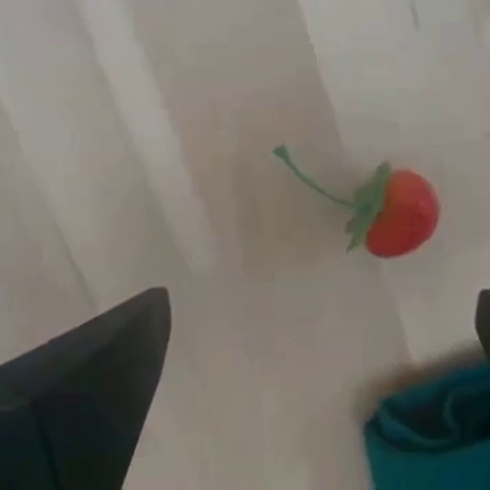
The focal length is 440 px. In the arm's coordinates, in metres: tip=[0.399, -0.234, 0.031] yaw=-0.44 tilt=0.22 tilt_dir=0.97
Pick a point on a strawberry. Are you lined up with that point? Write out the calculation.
Strawberry: at (394, 204)
Going straight down, the gripper lands at: (300, 282)
Offset right in the picture ≈ 0.026 m
Offset up in the picture ≈ 0.027 m
Picture right, in the arm's axes = (cos(yaw), sin(yaw)) = (cos(-0.44), sin(-0.44)) = (0.905, -0.426)
Picture up, in the arm's axes = (-sin(yaw), cos(yaw)) = (0.426, 0.905)
Move = offset right × picture right + offset up × picture up = 0.026 × (0.905, -0.426) + 0.027 × (0.426, 0.905) = (0.035, 0.013) m
Target = tip + move = (0.399, -0.234) + (0.035, 0.013) = (0.434, -0.221) m
Length of the move = √(0.035² + 0.013²) = 0.037 m
Lined up (within 0.02 m)? 0.037 ≥ 0.02, so no
